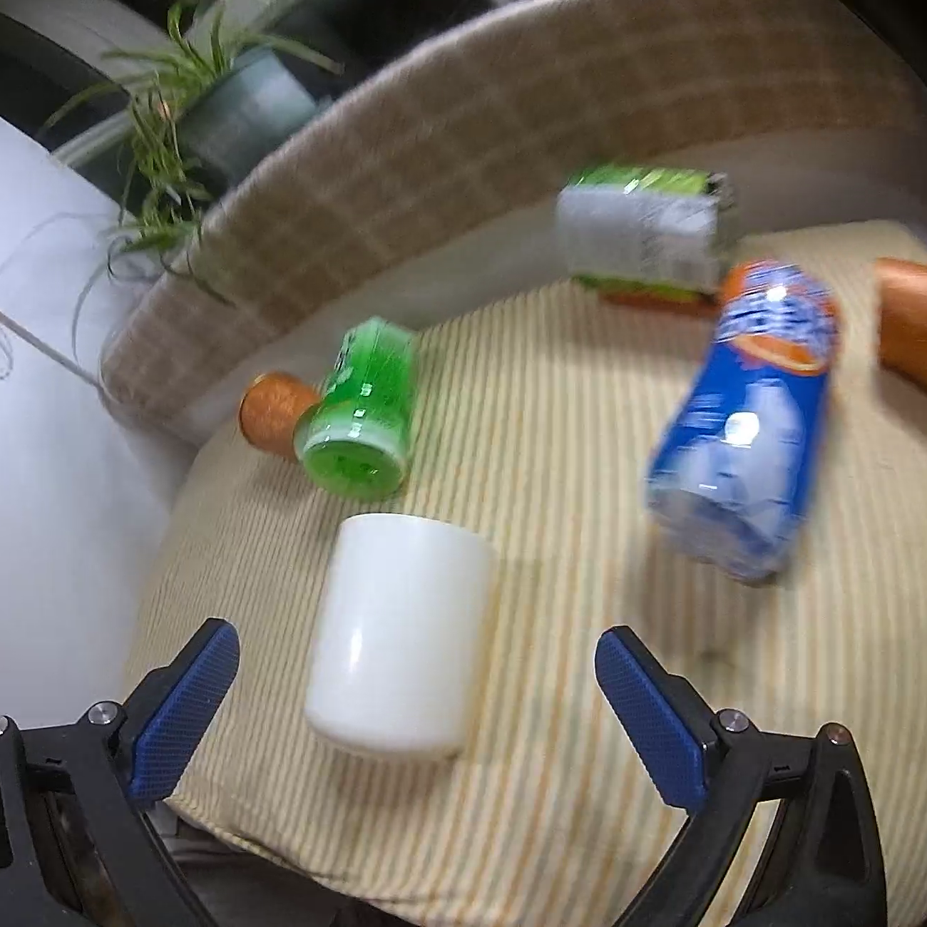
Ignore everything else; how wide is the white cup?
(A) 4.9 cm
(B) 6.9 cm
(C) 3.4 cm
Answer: (B)
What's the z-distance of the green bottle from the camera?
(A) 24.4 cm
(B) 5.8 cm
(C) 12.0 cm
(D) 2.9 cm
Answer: (A)
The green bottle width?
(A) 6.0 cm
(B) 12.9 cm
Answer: (A)
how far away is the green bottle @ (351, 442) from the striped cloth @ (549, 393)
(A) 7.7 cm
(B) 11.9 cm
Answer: (B)
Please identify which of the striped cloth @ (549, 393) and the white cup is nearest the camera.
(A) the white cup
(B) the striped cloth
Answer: (A)
